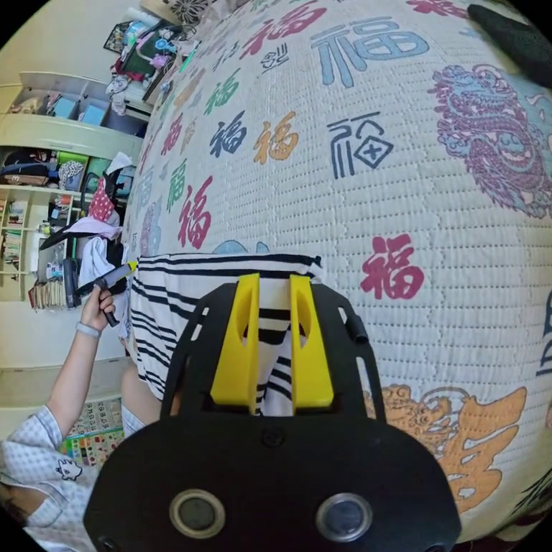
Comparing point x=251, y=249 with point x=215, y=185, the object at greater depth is point x=215, y=185.
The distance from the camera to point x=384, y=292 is 6.0in.
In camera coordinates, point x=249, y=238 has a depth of 9.9in.
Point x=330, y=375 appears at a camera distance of 2.5in.
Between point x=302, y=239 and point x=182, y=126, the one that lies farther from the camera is point x=182, y=126.
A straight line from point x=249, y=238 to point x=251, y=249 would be 0.6in long.
